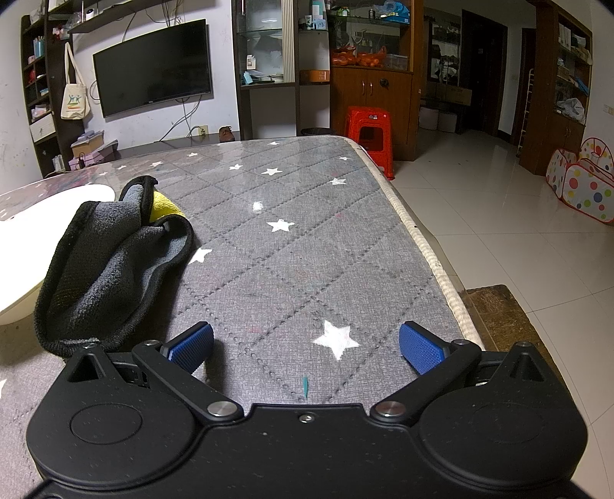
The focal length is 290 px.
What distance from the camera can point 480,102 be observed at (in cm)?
348.5

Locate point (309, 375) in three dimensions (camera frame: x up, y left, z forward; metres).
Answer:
(-0.061, -0.002, 0.135)

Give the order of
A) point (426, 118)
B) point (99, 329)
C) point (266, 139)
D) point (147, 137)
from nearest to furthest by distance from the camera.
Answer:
point (99, 329) → point (266, 139) → point (147, 137) → point (426, 118)

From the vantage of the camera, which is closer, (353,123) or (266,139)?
(266,139)

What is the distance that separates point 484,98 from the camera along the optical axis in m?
3.490

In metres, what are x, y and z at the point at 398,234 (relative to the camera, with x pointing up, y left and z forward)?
(0.017, -0.078, 0.234)

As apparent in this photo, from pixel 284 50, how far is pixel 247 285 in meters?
1.781

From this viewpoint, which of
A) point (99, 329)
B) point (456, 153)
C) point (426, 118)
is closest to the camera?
point (99, 329)

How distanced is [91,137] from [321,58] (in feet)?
6.474

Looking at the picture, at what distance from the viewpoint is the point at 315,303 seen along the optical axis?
0.175 meters

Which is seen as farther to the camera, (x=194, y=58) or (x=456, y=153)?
(x=456, y=153)

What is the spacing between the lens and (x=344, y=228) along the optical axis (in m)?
0.243

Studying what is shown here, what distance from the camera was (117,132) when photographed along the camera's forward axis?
195.5 centimetres

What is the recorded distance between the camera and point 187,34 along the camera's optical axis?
152.5cm

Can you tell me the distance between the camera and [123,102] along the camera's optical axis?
1774mm

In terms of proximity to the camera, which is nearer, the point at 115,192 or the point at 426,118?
the point at 115,192

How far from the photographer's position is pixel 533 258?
1.254m

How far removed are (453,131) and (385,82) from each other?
6.778 ft

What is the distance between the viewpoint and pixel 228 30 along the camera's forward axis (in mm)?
1581

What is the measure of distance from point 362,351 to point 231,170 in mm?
303

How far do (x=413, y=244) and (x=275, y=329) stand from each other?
0.433 feet

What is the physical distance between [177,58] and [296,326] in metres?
2.333

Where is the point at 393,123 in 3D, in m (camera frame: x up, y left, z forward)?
(1.061, -0.707, 2.085)
